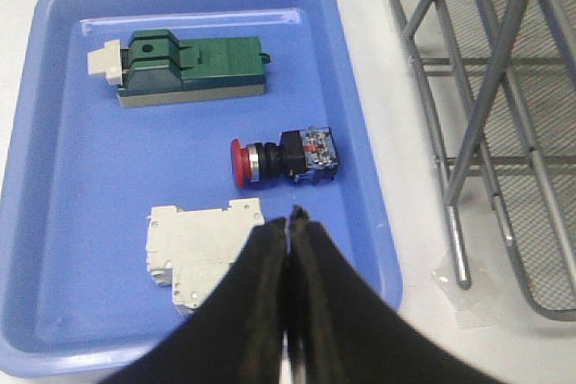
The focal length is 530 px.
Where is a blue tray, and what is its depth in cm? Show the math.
Position in the image: (73, 304)
Opposite edges: (2, 192), (362, 117)
Apparent size = sqrt((362 - 2)^2 + (192 - 117)^2) = 368 px
Real size: about 26.1 cm
Distance = focal length * real size / apparent size = 530 * 26.1 / 368 = 37.6 cm
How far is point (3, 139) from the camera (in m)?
0.42
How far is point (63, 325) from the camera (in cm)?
34.7
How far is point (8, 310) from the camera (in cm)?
32.9
